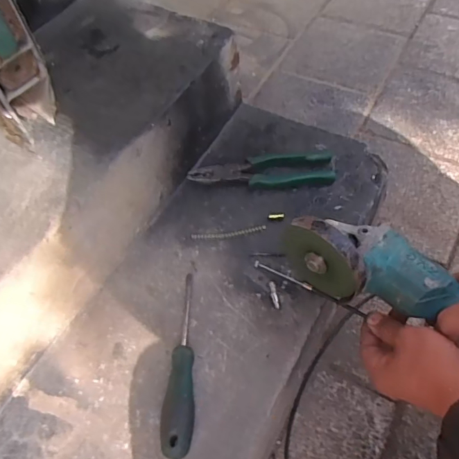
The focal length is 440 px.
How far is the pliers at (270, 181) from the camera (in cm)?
63.9
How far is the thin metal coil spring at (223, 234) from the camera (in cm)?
58.8
